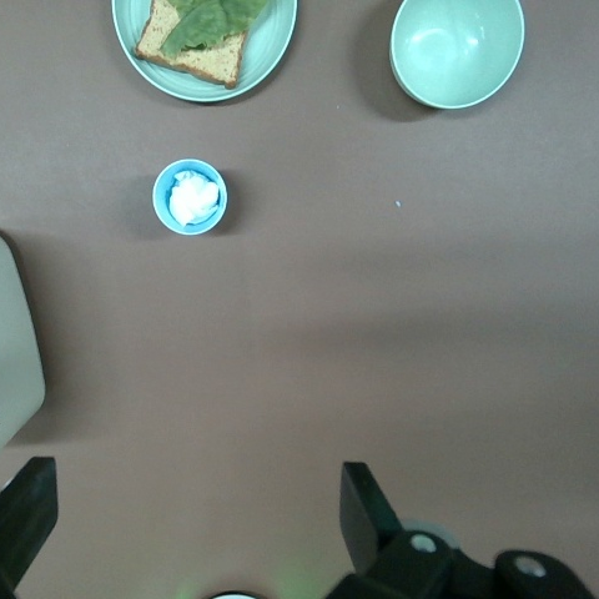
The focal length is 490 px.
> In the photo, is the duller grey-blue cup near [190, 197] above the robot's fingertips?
yes
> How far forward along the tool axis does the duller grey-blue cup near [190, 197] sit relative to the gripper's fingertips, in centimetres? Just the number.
38.6
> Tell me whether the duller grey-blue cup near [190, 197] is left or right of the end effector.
left
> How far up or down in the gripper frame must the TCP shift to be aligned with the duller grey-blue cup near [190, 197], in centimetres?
up by 14.8
